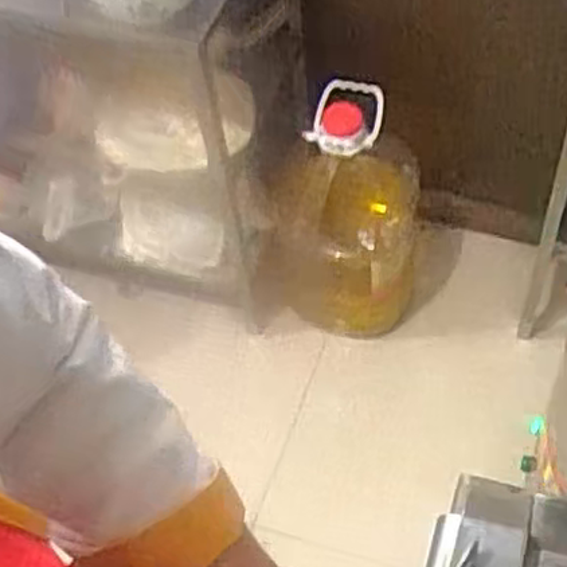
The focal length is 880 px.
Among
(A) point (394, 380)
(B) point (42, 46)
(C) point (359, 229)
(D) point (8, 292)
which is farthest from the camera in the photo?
(A) point (394, 380)

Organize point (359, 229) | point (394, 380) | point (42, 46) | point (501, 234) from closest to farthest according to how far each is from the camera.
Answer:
point (42, 46) < point (359, 229) < point (394, 380) < point (501, 234)

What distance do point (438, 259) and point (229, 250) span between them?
42.8 cm

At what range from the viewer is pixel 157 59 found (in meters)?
1.514

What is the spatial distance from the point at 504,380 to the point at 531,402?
76mm

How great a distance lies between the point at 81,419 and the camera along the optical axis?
51.8cm

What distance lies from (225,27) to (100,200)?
429 mm

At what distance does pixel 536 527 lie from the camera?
2.569 feet

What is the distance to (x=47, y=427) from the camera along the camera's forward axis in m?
0.508

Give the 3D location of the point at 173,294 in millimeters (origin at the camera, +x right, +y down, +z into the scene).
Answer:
(-234, 26, 1934)

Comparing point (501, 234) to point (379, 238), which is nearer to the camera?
point (379, 238)

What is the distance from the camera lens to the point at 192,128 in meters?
1.575

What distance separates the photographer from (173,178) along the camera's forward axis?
1.620 m

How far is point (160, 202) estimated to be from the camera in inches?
66.19

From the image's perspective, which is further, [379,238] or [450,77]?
[450,77]

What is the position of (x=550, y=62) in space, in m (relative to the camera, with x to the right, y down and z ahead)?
(0.508, -0.421, 1.653)

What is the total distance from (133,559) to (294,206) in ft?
3.996

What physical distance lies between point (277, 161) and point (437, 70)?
1.691 feet

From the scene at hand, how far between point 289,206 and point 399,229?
0.226m

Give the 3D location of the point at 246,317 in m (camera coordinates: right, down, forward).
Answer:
(-0.079, 0.076, 1.944)

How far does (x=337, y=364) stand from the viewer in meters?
1.893

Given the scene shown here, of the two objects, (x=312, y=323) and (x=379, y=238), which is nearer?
(x=379, y=238)

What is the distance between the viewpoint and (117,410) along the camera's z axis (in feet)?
1.729
